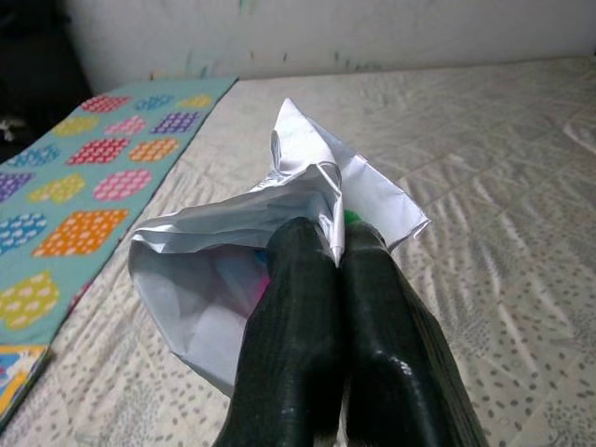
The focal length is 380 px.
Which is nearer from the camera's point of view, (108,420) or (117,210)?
(108,420)

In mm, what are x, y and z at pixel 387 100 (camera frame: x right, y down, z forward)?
(251, -342, 1052)

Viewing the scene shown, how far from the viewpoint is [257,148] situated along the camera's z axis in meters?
0.889

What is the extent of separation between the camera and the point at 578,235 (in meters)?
0.556

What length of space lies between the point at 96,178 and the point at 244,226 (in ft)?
2.846

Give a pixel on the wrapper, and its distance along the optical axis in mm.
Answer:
(299, 196), 101 mm

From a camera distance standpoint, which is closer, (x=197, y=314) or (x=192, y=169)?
(x=197, y=314)

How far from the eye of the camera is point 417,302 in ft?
0.223

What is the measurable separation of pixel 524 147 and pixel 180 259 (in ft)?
2.815

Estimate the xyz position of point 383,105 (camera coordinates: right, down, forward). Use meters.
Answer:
(0.232, -0.317, 1.023)

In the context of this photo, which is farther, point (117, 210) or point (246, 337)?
point (117, 210)

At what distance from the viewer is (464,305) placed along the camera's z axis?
472mm

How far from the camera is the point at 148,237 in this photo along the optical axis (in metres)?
0.092

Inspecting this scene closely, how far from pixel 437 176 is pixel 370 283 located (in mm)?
707

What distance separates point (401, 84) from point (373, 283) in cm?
120.1

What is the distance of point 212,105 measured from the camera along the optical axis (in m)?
1.134

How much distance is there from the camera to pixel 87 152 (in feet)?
3.126

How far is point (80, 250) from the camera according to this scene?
64.3 centimetres
